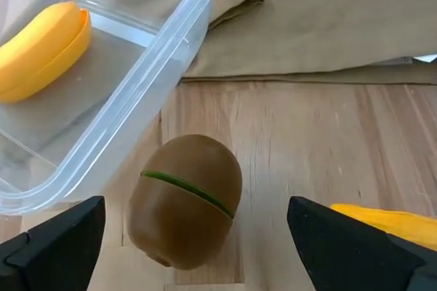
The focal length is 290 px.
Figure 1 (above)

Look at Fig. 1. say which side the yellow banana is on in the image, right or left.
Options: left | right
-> left
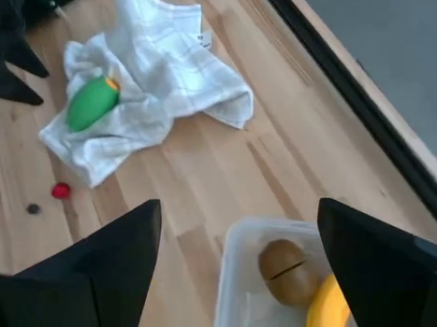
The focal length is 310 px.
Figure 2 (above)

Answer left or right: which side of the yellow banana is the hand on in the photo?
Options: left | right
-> left
